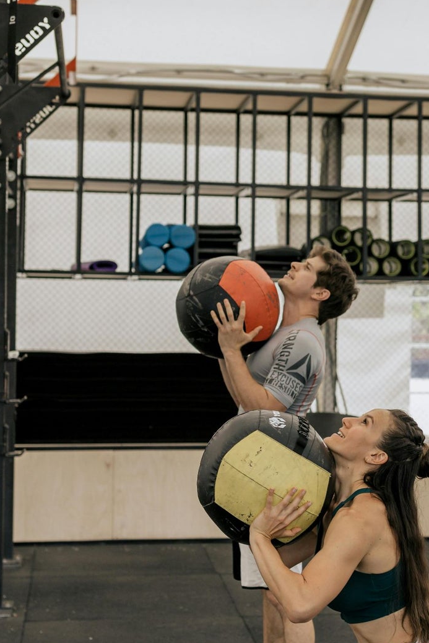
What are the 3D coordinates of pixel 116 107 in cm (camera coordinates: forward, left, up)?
(718, 63, 137)

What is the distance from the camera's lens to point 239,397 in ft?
11.1

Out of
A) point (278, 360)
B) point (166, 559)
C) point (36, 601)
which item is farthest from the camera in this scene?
point (166, 559)

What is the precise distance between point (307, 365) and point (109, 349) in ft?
12.3

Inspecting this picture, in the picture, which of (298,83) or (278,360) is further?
(298,83)

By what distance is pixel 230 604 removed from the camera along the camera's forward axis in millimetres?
5231

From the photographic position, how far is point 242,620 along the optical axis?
16.2 ft

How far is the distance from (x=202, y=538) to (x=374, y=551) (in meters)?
4.36

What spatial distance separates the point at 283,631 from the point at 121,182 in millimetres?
3491

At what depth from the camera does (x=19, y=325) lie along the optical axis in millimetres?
7000

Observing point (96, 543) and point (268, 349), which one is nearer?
point (268, 349)

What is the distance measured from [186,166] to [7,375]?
7.14 ft

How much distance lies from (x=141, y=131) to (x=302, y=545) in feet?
14.3

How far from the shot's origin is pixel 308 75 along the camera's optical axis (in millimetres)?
6802

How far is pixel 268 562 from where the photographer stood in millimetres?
2375

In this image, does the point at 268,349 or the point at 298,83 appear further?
the point at 298,83

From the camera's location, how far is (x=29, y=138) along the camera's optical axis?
23.3ft

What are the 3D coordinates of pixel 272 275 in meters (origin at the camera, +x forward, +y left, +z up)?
(6.80, -0.36, 0.28)

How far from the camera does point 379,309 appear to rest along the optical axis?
280 inches

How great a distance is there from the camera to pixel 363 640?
2540mm

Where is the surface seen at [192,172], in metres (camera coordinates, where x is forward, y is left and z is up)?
(7.26, 0.14, 0.97)

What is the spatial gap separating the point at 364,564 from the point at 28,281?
4.86m

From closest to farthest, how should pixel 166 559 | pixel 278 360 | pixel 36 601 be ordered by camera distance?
1. pixel 278 360
2. pixel 36 601
3. pixel 166 559
